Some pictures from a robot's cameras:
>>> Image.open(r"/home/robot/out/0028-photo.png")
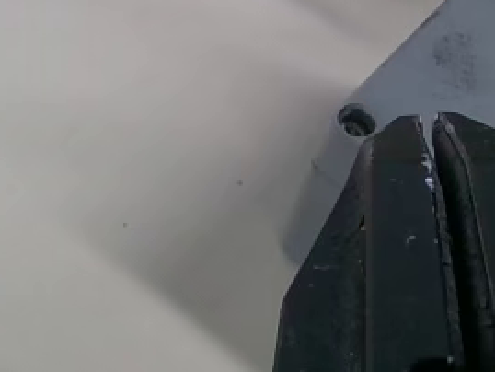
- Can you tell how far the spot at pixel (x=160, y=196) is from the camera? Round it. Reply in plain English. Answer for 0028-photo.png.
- Maybe 20 centimetres.
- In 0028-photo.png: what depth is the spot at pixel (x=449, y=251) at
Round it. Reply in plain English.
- It's roughly 7 centimetres from the lens.
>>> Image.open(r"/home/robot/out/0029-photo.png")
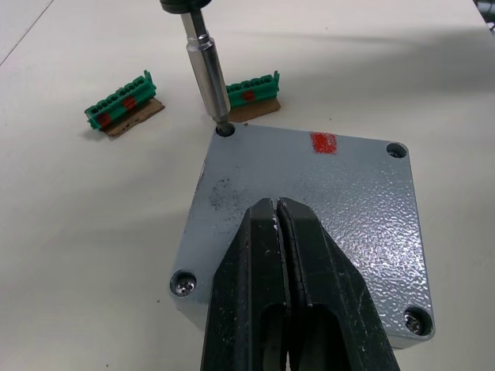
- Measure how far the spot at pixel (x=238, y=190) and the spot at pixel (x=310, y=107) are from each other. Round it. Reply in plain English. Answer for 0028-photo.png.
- Best guess: 4 centimetres.
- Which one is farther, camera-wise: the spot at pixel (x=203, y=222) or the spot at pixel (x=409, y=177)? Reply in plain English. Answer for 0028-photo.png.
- It's the spot at pixel (x=203, y=222).
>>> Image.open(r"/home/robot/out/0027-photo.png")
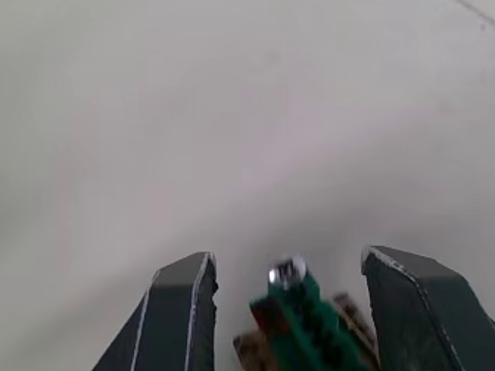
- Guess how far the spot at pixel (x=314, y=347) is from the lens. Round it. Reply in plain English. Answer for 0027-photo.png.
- It's about 10 centimetres away.
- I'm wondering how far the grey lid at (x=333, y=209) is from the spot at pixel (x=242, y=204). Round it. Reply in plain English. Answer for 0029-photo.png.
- 3 centimetres or so.
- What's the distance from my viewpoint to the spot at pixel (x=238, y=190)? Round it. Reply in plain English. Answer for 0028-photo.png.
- 20 centimetres, roughly.
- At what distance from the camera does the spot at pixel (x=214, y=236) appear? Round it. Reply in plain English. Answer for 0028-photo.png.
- Somewhere near 19 centimetres.
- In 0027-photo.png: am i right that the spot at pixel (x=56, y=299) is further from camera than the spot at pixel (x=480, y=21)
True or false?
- False
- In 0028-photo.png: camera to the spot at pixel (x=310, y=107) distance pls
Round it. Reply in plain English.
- It's 22 centimetres away.
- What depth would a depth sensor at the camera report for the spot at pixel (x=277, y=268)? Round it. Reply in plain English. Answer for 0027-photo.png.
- Roughly 11 centimetres from the viewpoint.
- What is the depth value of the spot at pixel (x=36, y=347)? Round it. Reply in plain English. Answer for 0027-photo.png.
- 12 centimetres from the camera.
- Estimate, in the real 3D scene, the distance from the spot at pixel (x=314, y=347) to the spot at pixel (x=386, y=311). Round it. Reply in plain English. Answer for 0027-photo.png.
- 2 centimetres or so.
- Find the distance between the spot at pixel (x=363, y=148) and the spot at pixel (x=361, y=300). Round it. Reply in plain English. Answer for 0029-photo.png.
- Somewhere around 7 centimetres.
